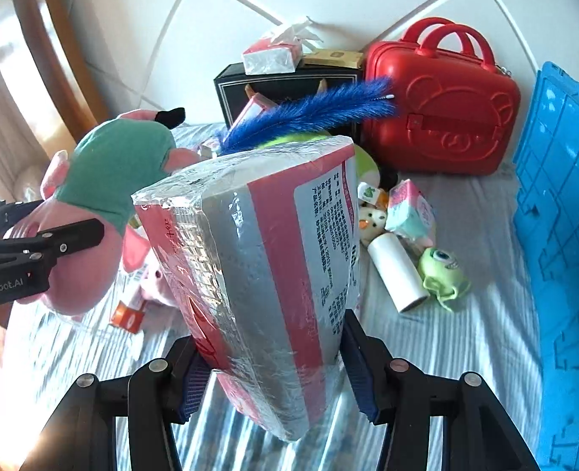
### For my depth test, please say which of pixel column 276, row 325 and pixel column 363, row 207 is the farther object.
pixel column 363, row 207

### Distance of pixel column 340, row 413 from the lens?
22.1 cm

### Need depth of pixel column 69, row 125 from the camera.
53.9 cm

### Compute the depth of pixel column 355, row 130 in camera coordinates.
42.8 cm

